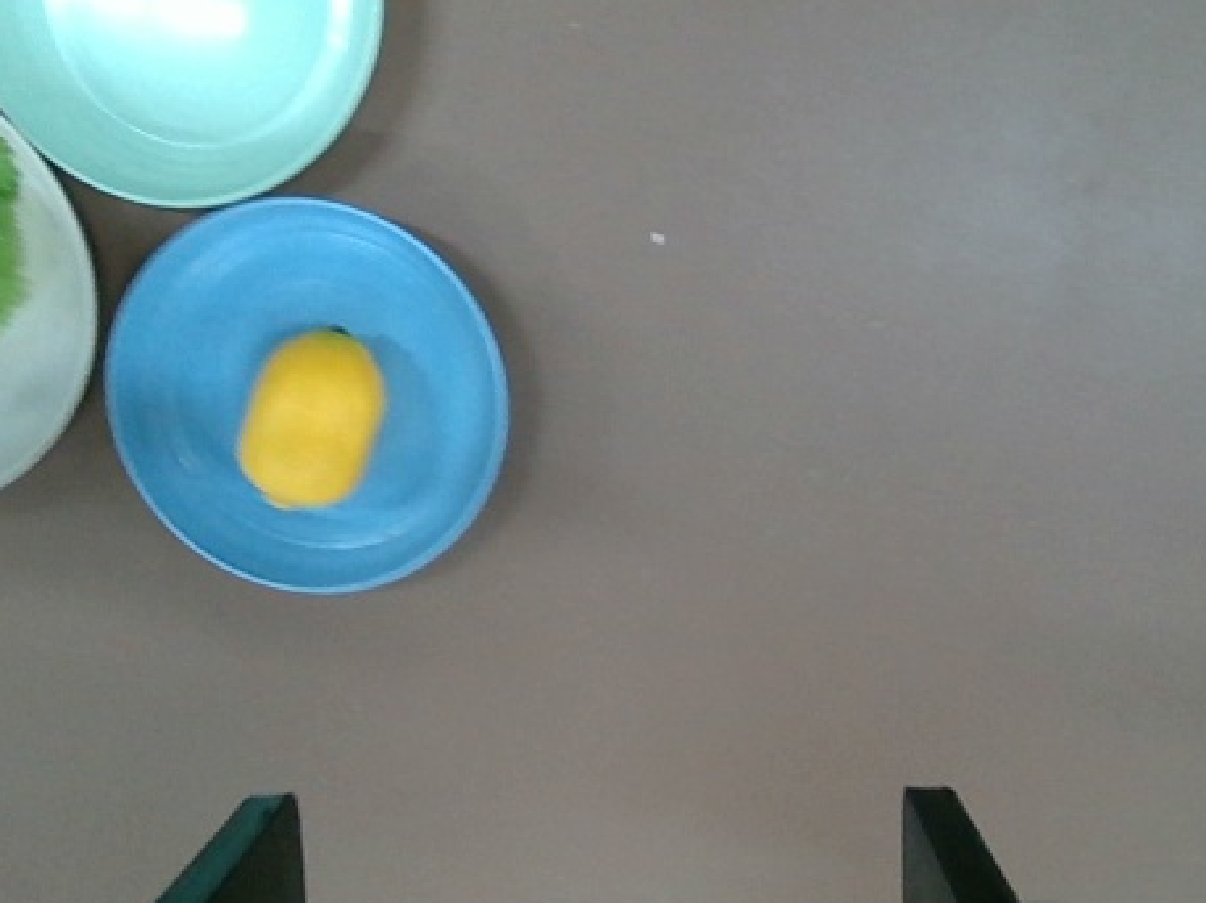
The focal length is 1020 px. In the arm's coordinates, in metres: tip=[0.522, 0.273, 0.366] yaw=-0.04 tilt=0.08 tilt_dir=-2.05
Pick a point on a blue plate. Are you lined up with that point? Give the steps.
Blue plate: pixel (256, 275)
Spot straight below the gripper: (666, 420)
Gap right in the picture ≈ -0.199 m
Gap up in the picture ≈ 0.077 m
Picture right, in the arm's axes = (cos(yaw), sin(yaw)) = (cos(-0.04), sin(-0.04)) = (0.999, -0.040)
Picture up, in the arm's axes = (-sin(yaw), cos(yaw)) = (0.040, 0.999)
Move = gap right × picture right + gap up × picture up = -0.199 × (0.999, -0.040) + 0.077 × (0.040, 0.999) = (-0.196, 0.085) m
New position = tip + move = (0.522, 0.273) + (-0.196, 0.085) = (0.326, 0.358) m
Length of the move = √((-0.196)² + 0.085²) = 0.214 m
Lined up (within 0.02 m)? 0.214 ≥ 0.02, so no
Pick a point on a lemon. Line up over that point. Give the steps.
Lemon: pixel (322, 393)
Spot straight below the gripper: (666, 420)
Gap right in the picture ≈ -0.153 m
Gap up in the picture ≈ 0.025 m
Picture right, in the arm's axes = (cos(yaw), sin(yaw)) = (cos(-0.04), sin(-0.04)) = (0.999, -0.040)
Picture up, in the arm's axes = (-sin(yaw), cos(yaw)) = (0.040, 0.999)
Move = gap right × picture right + gap up × picture up = -0.153 × (0.999, -0.040) + 0.025 × (0.040, 0.999) = (-0.152, 0.031) m
New position = tip + move = (0.522, 0.273) + (-0.152, 0.031) = (0.370, 0.304) m
Length of the move = √((-0.152)² + 0.031²) = 0.155 m
Lined up before the move (within 0.02 m)? 0.155 ≥ 0.02, so no
